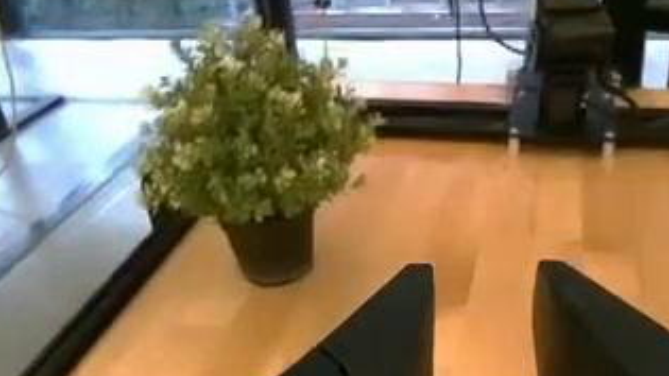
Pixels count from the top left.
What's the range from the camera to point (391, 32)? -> 3.386 metres
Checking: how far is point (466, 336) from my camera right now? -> 0.543 metres
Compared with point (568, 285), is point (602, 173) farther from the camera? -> yep
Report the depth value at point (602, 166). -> 0.739 metres
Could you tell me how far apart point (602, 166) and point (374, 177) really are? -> 0.256 metres
